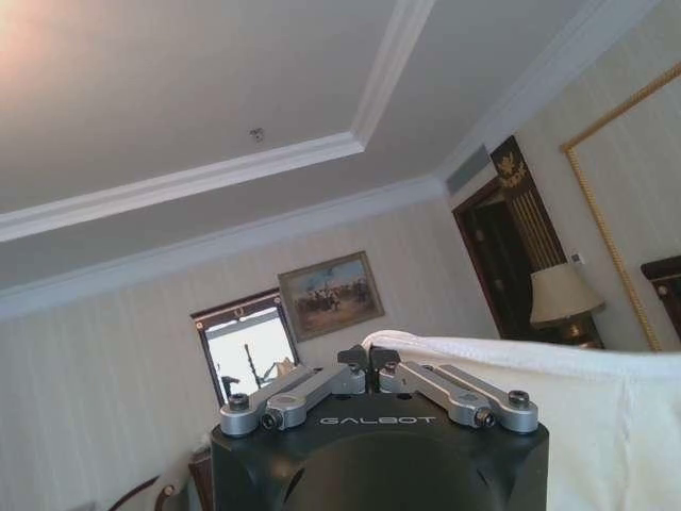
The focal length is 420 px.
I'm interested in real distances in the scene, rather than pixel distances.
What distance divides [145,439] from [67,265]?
1.437m

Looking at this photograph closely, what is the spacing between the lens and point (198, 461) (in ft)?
9.064

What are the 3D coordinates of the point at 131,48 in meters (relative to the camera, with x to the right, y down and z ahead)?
(-0.792, -0.797, 1.555)

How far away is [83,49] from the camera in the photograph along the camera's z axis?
4.892 feet

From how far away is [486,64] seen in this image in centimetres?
234.3

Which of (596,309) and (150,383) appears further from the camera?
(150,383)

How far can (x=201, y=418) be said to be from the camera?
10.759 ft

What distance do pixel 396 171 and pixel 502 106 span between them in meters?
1.026

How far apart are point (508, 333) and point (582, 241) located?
1360 mm

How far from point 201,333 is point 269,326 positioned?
54.2 centimetres

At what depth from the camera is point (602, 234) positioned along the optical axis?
2.442 metres

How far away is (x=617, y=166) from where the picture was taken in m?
2.233

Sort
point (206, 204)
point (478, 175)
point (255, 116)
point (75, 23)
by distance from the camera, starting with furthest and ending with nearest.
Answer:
point (478, 175) → point (206, 204) → point (255, 116) → point (75, 23)

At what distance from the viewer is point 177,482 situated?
253.8cm

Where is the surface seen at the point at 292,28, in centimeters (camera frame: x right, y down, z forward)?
(-21.3, -97.1, 173.6)

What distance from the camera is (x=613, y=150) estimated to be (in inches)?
87.94

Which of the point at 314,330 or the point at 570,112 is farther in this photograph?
the point at 314,330

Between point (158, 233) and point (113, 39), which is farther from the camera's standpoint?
point (158, 233)

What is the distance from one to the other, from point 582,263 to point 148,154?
2.685 metres

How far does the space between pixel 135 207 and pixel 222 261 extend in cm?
108.2

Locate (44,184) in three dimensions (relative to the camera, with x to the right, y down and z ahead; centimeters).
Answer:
(-159.9, -41.0, 222.2)

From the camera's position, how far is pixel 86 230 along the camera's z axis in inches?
103.84

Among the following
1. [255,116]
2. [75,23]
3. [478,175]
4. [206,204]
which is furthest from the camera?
[478,175]
